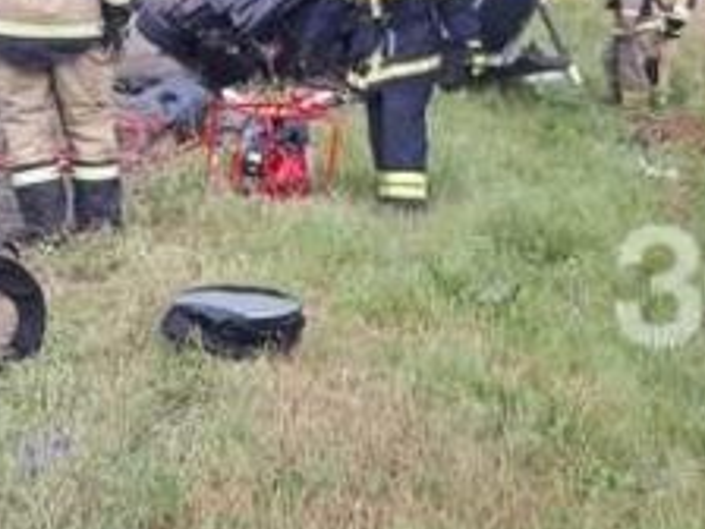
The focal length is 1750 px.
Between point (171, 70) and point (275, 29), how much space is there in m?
2.42

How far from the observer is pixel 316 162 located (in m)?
8.66

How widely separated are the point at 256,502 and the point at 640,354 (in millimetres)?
2195

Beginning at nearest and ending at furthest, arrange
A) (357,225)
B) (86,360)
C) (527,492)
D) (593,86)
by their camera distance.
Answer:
(527,492), (86,360), (357,225), (593,86)

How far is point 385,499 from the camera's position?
4.02m

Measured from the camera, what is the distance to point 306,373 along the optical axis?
16.2 ft

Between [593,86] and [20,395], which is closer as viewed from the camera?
[20,395]

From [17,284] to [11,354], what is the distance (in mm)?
204

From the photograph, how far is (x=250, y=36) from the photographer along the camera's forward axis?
9853 millimetres

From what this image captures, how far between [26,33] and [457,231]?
1.98 metres

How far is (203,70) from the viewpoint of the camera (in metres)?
10.3

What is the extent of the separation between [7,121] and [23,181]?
24 centimetres

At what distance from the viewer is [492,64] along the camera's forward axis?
11.8m

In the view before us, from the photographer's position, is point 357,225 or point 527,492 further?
point 357,225

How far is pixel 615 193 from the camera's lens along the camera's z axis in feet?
29.0

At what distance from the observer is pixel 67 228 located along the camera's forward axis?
22.1 ft

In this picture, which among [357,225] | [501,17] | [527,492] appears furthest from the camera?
[501,17]

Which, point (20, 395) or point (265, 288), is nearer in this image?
point (20, 395)

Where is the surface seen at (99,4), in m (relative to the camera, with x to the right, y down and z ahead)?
(-0.95, -0.97, 6.50)

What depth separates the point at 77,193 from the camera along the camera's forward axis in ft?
22.2

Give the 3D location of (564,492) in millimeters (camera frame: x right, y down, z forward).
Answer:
(499, 544, 4254)

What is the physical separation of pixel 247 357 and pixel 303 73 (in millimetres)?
5043

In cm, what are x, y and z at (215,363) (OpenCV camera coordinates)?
(-39, 28, 493)
